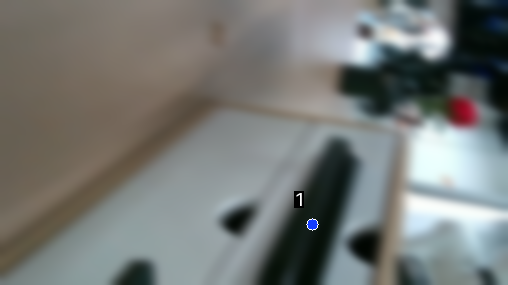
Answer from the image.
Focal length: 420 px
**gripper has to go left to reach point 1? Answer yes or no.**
No.

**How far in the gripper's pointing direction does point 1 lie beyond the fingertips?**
~5.8cm.

